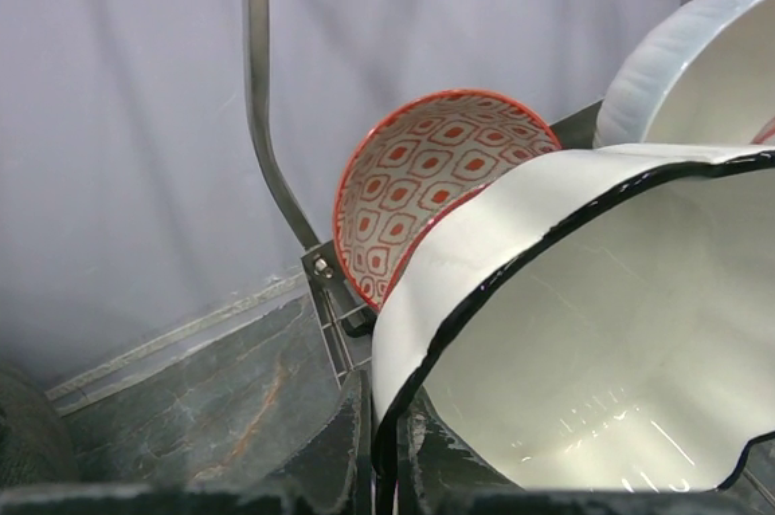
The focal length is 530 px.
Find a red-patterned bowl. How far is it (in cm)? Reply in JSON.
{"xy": [451, 140], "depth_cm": 27.0}
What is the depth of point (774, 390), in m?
0.159
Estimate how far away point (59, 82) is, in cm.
28.2
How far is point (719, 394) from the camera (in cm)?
17.0
